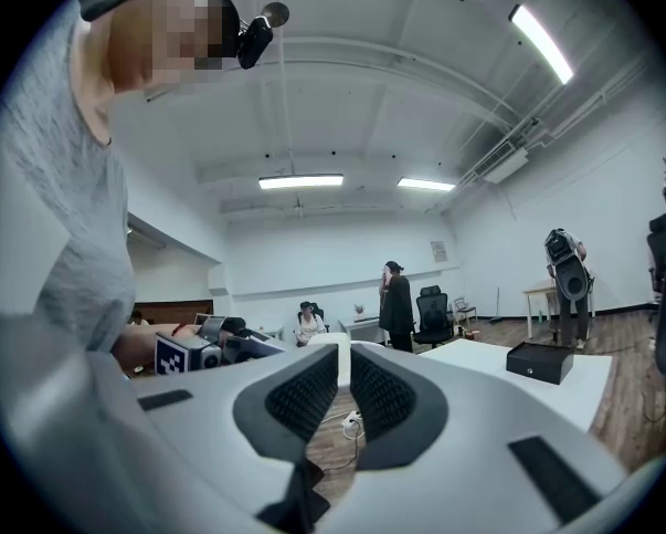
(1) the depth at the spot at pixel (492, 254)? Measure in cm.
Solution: Close to 273.2 cm.
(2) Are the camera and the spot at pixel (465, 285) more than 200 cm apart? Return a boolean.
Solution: True
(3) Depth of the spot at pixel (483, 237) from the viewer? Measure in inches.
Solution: Around 114.6 in.
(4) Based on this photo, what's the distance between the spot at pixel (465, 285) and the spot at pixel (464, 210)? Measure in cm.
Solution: Just about 190.7 cm.
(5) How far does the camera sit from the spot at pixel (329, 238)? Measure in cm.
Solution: Estimated at 339.4 cm.
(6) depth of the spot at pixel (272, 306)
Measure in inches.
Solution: That's 120.8 in.
